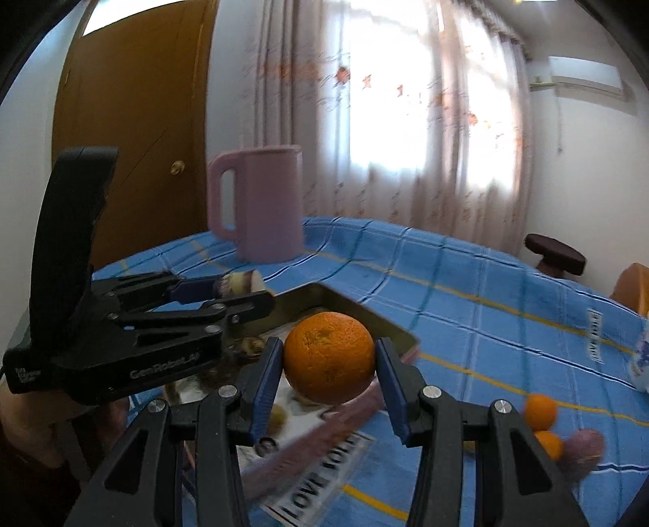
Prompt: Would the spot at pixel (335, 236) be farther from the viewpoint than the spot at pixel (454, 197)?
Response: Nope

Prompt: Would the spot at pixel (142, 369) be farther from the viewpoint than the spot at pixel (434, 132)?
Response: Nope

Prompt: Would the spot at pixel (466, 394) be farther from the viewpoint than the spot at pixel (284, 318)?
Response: Nope

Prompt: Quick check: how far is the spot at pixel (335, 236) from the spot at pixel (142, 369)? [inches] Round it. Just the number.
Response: 18

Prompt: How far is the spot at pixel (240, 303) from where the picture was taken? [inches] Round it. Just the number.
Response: 6

